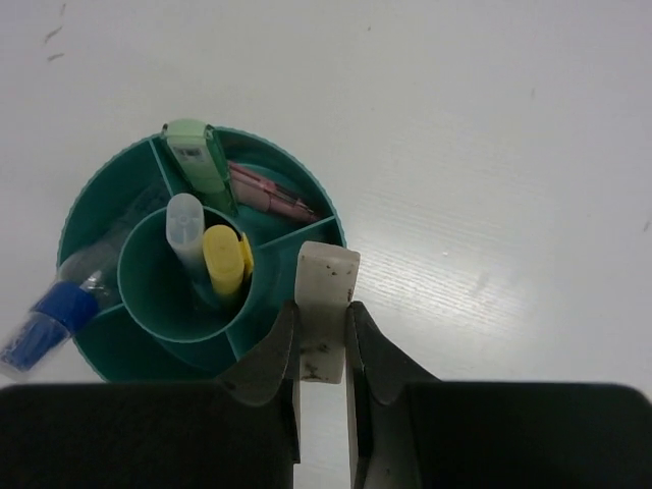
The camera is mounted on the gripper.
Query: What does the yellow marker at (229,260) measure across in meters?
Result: I'd estimate 0.019 meters.
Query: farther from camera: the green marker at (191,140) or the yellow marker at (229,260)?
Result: The green marker lies farther out.
